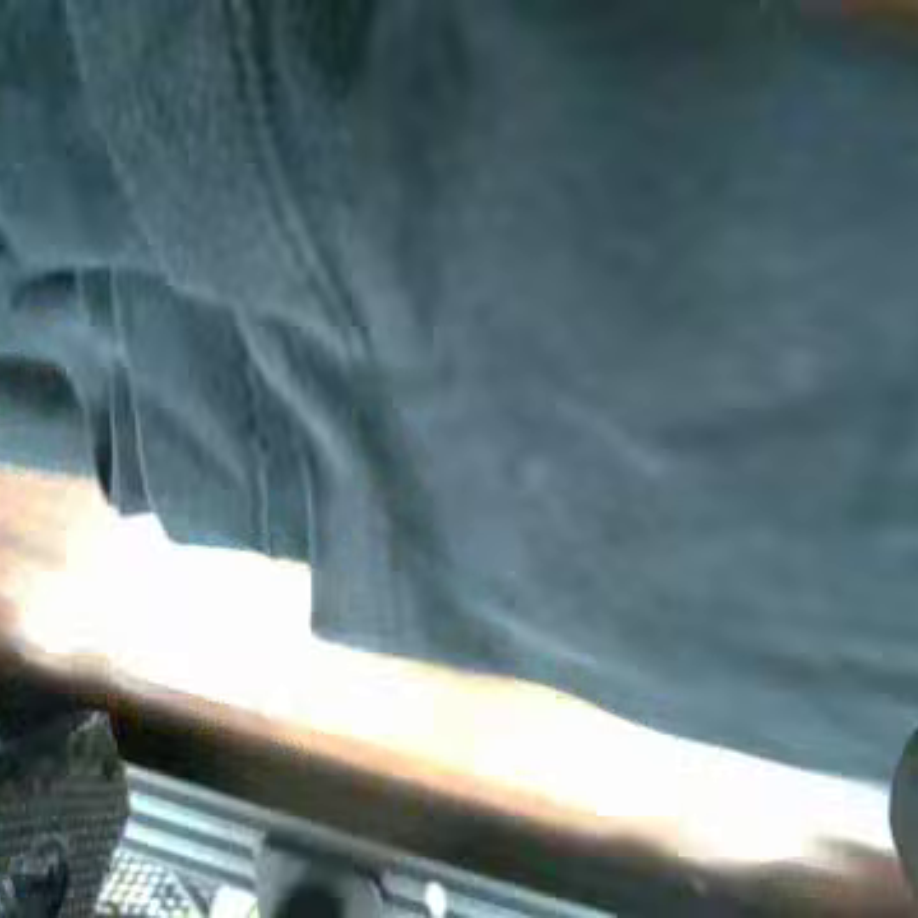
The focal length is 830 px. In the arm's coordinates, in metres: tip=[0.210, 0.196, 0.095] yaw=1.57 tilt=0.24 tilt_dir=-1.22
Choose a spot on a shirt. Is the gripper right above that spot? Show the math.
Shirt: pixel (669, 360)
Where the gripper would land: (622, 375)
Error right in the image: about 0.010 m
Error up in the image: about 0.005 m
Image right, in the arm's axes = (cos(yaw), sin(yaw)) = (cos(1.57), sin(1.57)) = (0.001, 1.000)
Image up, in the arm's axes = (-sin(yaw), cos(yaw)) = (-1.000, 0.001)
Move = error right * image right + error up * image up = 0.010 * (0.001, 1.000) + 0.005 * (-1.000, 0.001) = (-0.005, 0.010) m
Target = tip + move = (0.210, 0.196) + (-0.005, 0.010) = (0.205, 0.206) m
Distance to move = sqrt((-0.005)^2 + 0.010^2) = 0.011 m
Lined up (within 0.02 m)? 0.011 < 0.02, so yes
